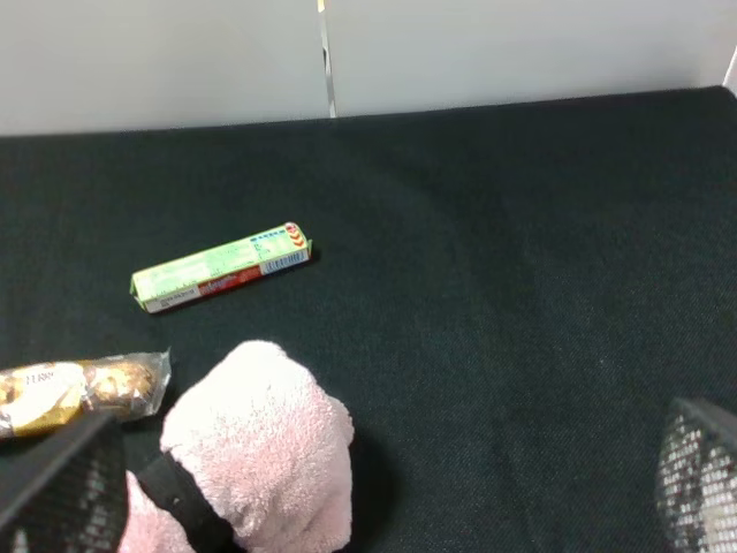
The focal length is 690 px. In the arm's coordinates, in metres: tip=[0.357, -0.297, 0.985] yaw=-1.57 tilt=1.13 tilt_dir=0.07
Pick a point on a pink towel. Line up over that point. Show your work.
Pink towel: pixel (259, 455)
Where the gripper would land: below the image
Gap right in the image ≈ -0.087 m
Gap up in the image ≈ 0.111 m
Image right, in the arm's axes = (cos(yaw), sin(yaw)) = (cos(-1.57), sin(-1.57)) = (0.001, -1.000)
Image up, in the arm's axes = (-sin(yaw), cos(yaw)) = (1.000, 0.001)
Move = gap right × image right + gap up × image up = -0.087 × (0.001, -1.000) + 0.111 × (1.000, 0.001) = (0.111, 0.087) m
Target = tip + move = (0.357, -0.297) + (0.111, 0.087) = (0.468, -0.210) m
Distance to move = √(0.111² + 0.087²) = 0.141 m
Already lined up (within 0.02 m)? 0.141 ≥ 0.02, so no
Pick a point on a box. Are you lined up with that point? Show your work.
Box: pixel (219, 269)
Where the gripper would land: below the image
Gap right in the image ≈ -0.150 m
Gap up in the image ≈ 0.294 m
Image right, in the arm's axes = (cos(yaw), sin(yaw)) = (cos(-1.57), sin(-1.57)) = (0.001, -1.000)
Image up, in the arm's axes = (-sin(yaw), cos(yaw)) = (1.000, 0.001)
Move = gap right × image right + gap up × image up = -0.150 × (0.001, -1.000) + 0.294 × (1.000, 0.001) = (0.294, 0.150) m
Target = tip + move = (0.357, -0.297) + (0.294, 0.150) = (0.651, -0.147) m
Distance to move = √(0.294² + 0.150²) = 0.330 m
Lined up (within 0.02 m)? 0.330 ≥ 0.02, so no
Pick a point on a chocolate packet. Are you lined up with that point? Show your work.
Chocolate packet: pixel (75, 392)
Where the gripper would land: below the image
Gap right in the image ≈ -0.219 m
Gap up in the image ≈ 0.182 m
Image right, in the arm's axes = (cos(yaw), sin(yaw)) = (cos(-1.57), sin(-1.57)) = (0.001, -1.000)
Image up, in the arm's axes = (-sin(yaw), cos(yaw)) = (1.000, 0.001)
Move = gap right × image right + gap up × image up = -0.219 × (0.001, -1.000) + 0.182 × (1.000, 0.001) = (0.182, 0.219) m
Target = tip + move = (0.357, -0.297) + (0.182, 0.219) = (0.539, -0.078) m
Distance to move = √(0.182² + 0.219²) = 0.285 m
Lined up (within 0.02 m)? 0.285 ≥ 0.02, so no
